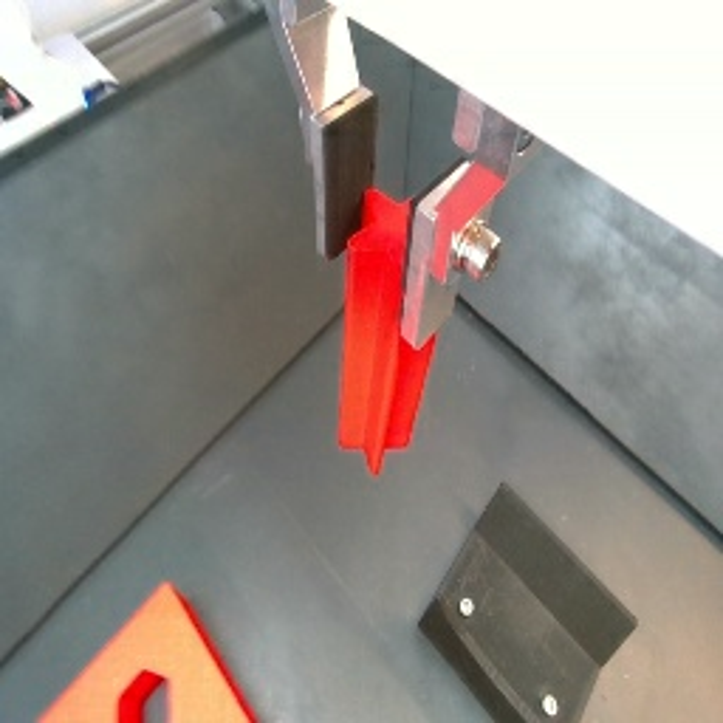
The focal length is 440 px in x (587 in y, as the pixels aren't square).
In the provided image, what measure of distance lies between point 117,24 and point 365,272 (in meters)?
0.774

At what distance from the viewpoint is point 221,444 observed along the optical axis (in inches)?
15.91

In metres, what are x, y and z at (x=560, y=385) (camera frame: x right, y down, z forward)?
(0.206, 0.016, 0.437)

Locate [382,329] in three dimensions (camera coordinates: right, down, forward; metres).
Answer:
(0.011, -0.010, 0.159)

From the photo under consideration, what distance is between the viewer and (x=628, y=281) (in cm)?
40.5

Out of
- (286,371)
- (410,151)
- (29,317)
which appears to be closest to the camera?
(29,317)

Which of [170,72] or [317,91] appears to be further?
[170,72]

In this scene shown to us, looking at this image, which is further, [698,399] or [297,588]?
[698,399]

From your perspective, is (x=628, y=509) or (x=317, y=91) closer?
(x=317, y=91)

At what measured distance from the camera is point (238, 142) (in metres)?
0.390

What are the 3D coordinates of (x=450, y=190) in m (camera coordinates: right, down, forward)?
(0.024, -0.032, 0.107)

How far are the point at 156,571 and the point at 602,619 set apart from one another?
35.0cm

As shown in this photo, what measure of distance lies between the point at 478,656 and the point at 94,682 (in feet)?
0.815

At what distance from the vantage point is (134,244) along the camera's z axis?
1.144ft

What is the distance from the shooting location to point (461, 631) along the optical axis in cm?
29.1

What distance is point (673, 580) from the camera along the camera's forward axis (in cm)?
37.2

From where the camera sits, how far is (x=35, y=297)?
31.5 cm

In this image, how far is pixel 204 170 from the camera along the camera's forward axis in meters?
0.376

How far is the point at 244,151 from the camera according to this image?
15.48 inches

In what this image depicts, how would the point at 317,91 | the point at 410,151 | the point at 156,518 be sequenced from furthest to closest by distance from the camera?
the point at 410,151 → the point at 156,518 → the point at 317,91

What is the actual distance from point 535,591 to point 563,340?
18.4 centimetres

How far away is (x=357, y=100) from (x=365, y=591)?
0.982 feet

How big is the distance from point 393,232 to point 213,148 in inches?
11.47
